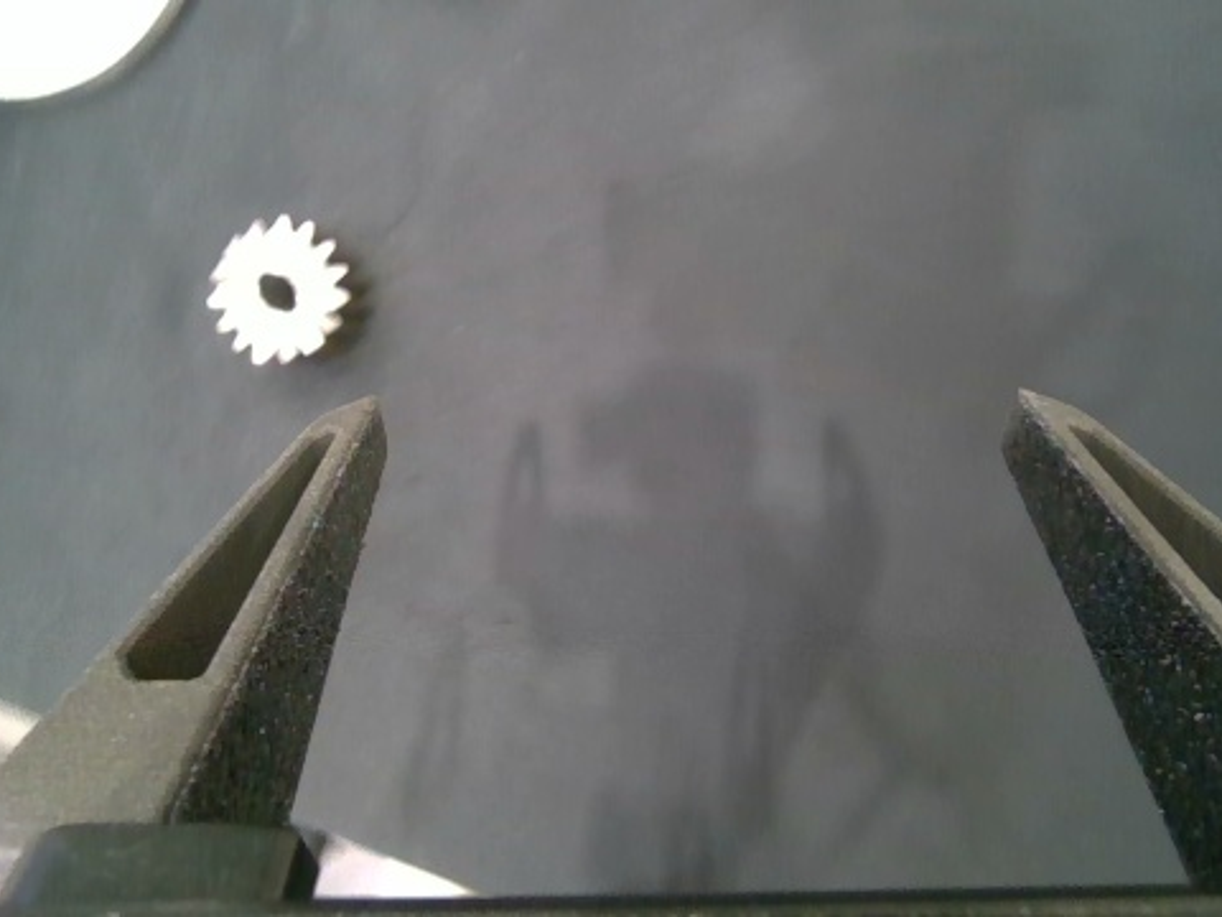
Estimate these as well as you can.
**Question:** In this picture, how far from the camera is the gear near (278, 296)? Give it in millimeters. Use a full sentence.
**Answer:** The distance from the camera to the gear near (278, 296) is 267 mm.

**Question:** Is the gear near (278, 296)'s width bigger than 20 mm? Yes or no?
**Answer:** Yes

